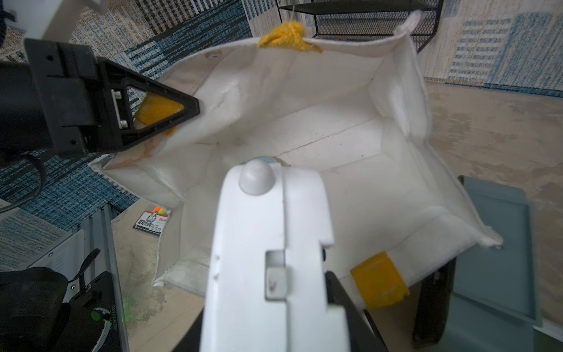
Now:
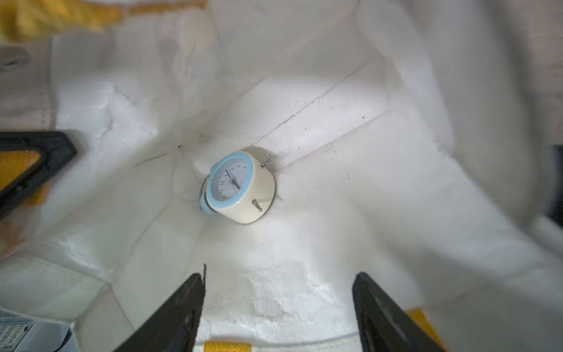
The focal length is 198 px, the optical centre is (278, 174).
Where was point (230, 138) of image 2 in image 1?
[259, 147]
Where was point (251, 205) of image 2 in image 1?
hidden
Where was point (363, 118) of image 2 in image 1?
[362, 156]
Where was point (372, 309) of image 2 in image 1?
on the gripper
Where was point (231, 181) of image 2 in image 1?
hidden
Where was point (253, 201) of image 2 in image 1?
hidden
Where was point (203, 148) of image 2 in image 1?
[236, 149]
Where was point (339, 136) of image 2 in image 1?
[343, 165]
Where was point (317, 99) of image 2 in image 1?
[331, 135]
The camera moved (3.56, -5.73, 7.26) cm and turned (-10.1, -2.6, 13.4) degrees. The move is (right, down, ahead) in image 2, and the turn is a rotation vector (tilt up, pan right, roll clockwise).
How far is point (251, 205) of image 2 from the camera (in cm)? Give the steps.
Same point in image 1: hidden, so can't triangulate
Depth ≈ 24.6 cm
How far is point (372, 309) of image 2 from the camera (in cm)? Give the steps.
Same point in image 1: it moves with the camera, so can't triangulate
Depth ≈ 7.8 cm
